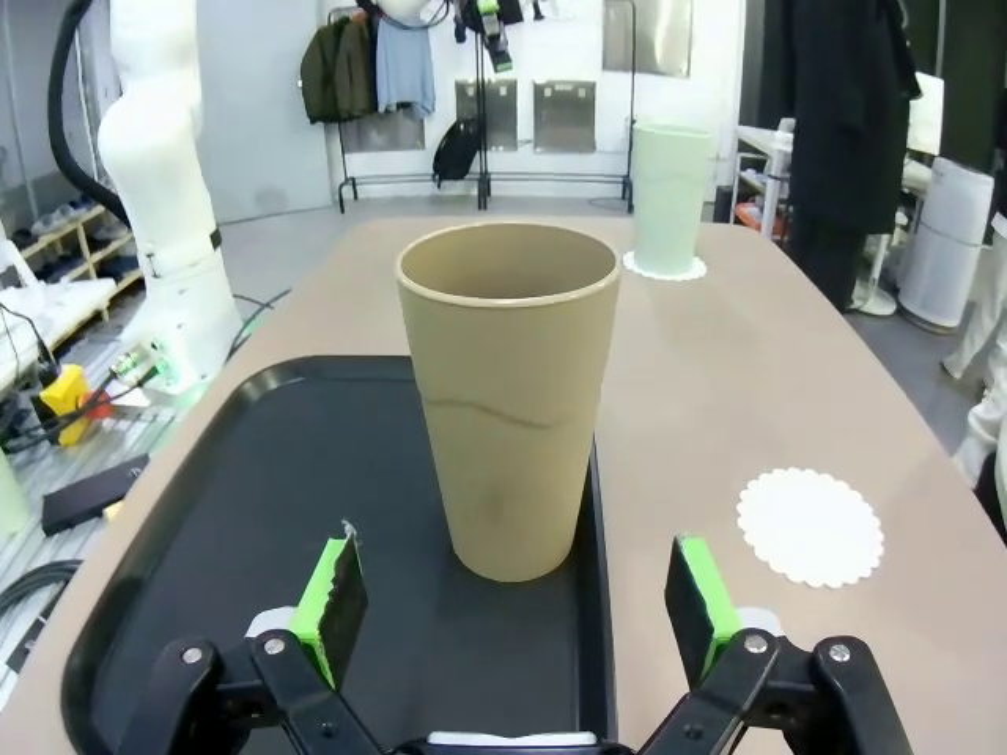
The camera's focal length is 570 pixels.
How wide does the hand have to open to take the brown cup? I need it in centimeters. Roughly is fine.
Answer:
approx. 7 centimetres
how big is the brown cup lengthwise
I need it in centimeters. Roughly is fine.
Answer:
approx. 16 centimetres
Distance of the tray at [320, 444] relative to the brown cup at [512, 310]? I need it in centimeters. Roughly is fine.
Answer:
approx. 23 centimetres
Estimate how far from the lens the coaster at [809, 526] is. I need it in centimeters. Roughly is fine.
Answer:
approx. 30 centimetres
